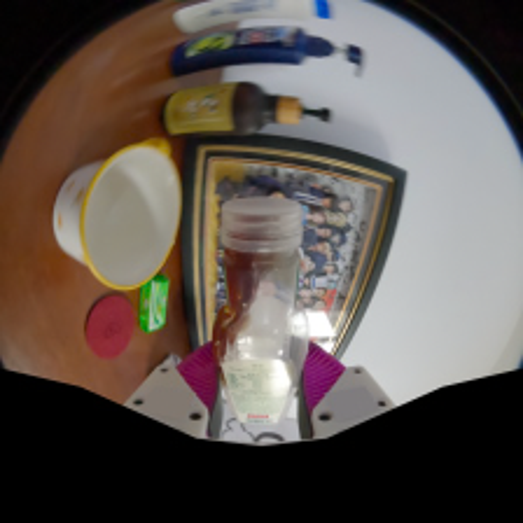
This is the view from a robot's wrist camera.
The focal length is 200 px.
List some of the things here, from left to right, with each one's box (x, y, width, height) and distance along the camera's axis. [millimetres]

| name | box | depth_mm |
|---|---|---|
| white pot with yellow rim | [54, 138, 128, 152] | 147 |
| red round coaster | [86, 294, 49, 66] | 184 |
| green box | [140, 276, 30, 58] | 246 |
| brown pump bottle | [163, 82, 169, 53] | 163 |
| framed group photo | [182, 135, 224, 222] | 285 |

